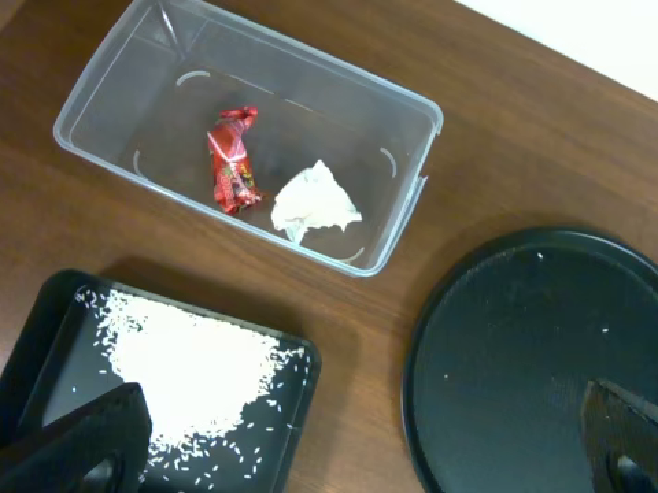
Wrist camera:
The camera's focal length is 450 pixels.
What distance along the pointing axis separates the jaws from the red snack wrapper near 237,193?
roughly 36.9 centimeters
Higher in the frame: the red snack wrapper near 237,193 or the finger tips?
the red snack wrapper near 237,193
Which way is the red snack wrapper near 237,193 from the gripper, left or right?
left
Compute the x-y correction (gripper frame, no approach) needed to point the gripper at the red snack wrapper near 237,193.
13.7 centimeters left and 8.2 centimeters down
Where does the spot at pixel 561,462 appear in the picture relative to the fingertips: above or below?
below
